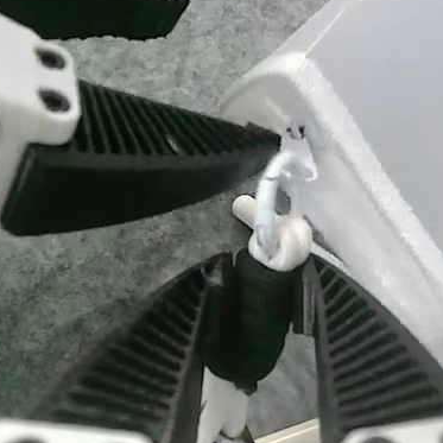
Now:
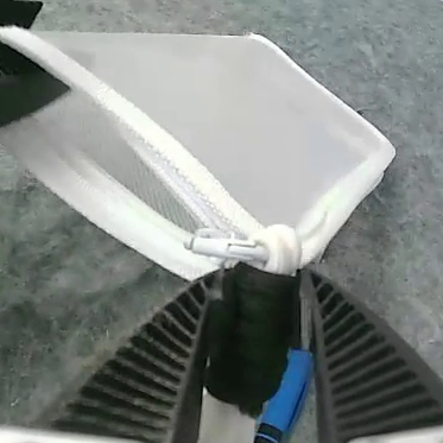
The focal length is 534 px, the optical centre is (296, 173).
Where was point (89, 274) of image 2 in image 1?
hidden
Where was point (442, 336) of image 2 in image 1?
out of view
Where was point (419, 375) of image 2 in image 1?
on the gripper
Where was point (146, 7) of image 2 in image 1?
out of view
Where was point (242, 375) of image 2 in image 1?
on the gripper
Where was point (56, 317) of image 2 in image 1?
hidden
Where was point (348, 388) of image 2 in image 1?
on the gripper
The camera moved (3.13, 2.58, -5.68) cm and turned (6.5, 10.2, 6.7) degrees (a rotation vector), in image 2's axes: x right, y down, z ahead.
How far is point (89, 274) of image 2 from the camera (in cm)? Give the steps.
In image 1: hidden, so can't triangulate
Depth ≈ 28.5 cm
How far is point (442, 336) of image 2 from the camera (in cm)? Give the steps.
In image 1: out of view, so can't triangulate
Depth ≈ 35.7 cm
